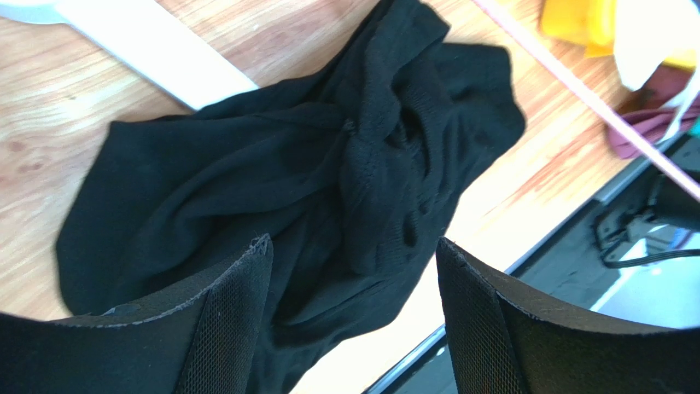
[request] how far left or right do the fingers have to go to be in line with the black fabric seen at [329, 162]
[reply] 0.014 metres left
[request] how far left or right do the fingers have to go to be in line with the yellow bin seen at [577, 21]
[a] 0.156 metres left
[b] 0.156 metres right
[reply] [b] 0.156 metres right
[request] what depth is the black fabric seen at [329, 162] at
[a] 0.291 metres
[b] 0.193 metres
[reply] [b] 0.193 metres
